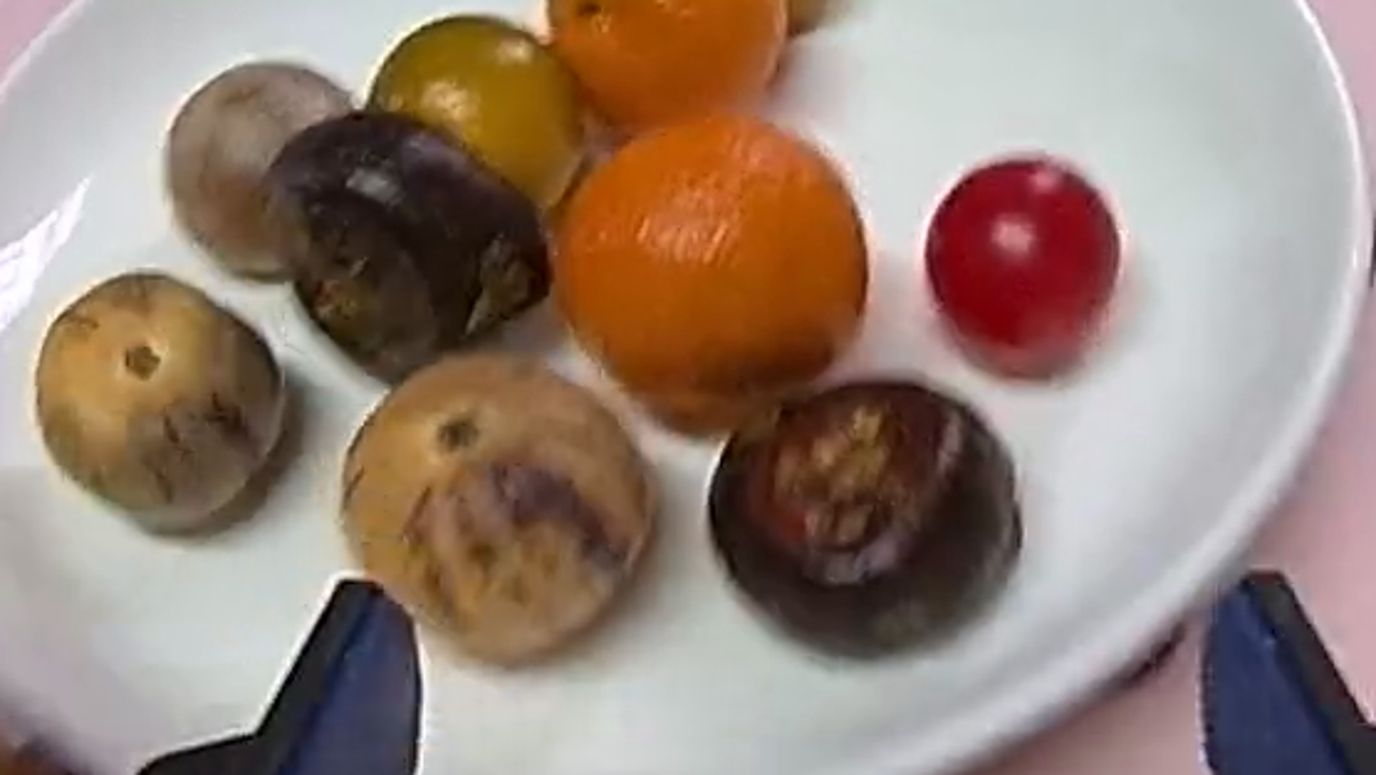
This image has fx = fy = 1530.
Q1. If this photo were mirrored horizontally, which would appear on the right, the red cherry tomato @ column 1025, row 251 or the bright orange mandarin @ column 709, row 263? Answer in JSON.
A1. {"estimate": "the bright orange mandarin"}

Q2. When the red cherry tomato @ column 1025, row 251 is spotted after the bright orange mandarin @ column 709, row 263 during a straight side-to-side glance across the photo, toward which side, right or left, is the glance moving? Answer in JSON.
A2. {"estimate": "right"}

